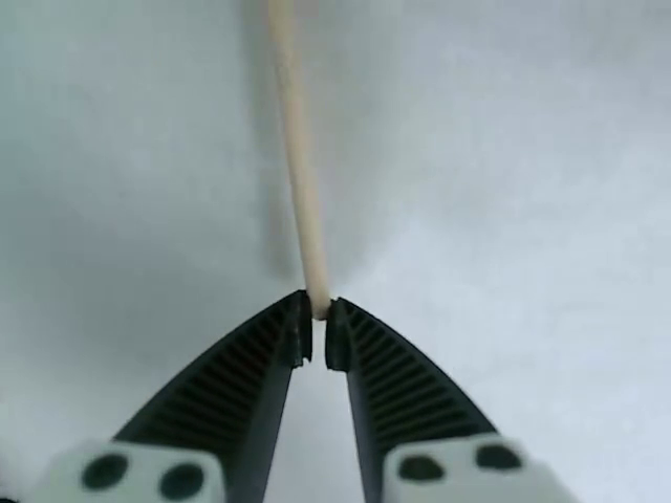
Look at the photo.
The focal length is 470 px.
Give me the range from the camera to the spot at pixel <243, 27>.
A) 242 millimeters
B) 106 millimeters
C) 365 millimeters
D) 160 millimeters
B

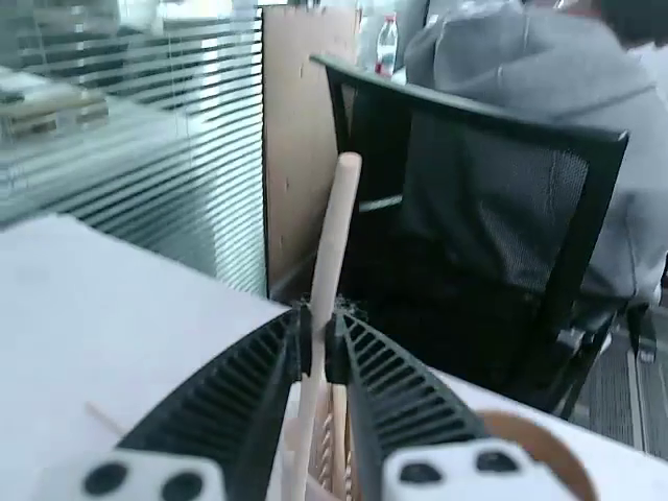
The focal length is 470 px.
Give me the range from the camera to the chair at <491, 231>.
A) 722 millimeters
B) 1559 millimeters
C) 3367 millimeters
A

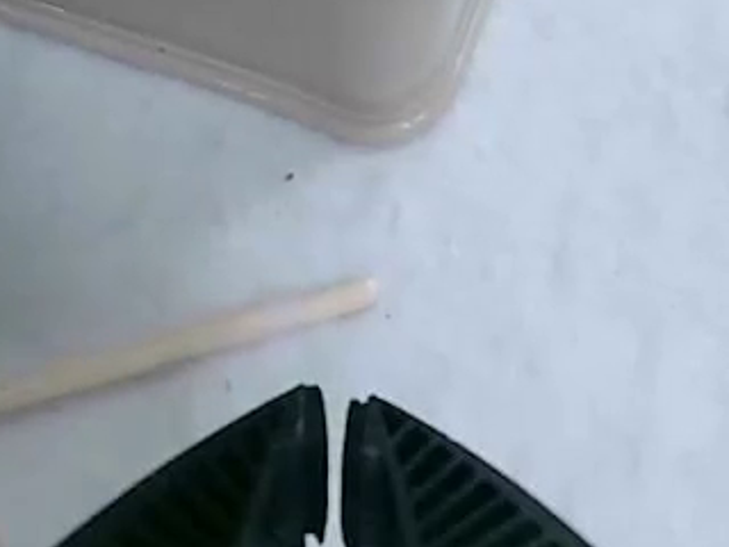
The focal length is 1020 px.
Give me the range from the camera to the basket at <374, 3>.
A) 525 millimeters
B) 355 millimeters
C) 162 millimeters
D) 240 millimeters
C

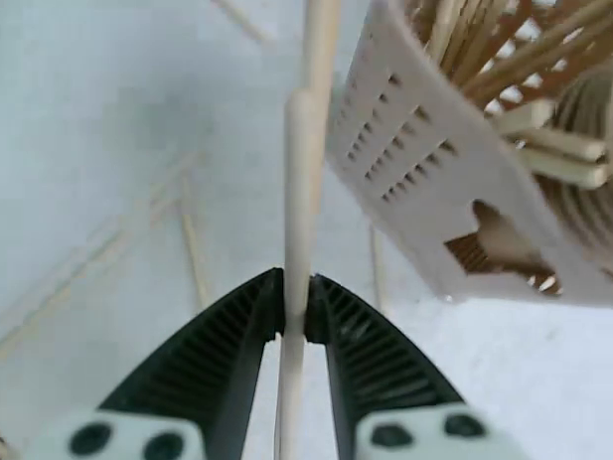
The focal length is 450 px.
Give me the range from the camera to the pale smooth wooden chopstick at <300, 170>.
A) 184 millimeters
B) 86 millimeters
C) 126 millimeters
C

